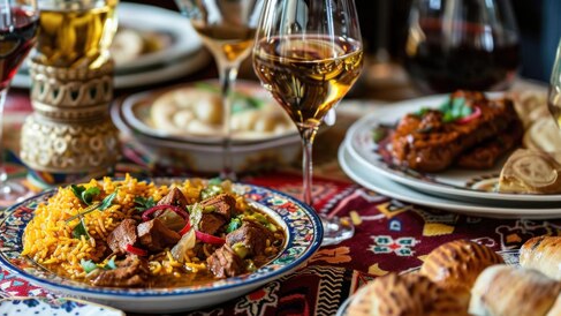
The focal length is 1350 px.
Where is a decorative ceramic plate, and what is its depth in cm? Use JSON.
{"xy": [172, 296], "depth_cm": 94.8}
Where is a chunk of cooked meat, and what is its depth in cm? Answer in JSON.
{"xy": [448, 136], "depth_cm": 121.1}
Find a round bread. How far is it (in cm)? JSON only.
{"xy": [459, 264], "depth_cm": 93.0}
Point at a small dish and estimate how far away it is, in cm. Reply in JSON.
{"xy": [212, 151], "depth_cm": 130.7}
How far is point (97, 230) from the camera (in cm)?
103.6
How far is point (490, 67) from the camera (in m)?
1.459
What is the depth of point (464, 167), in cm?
122.9
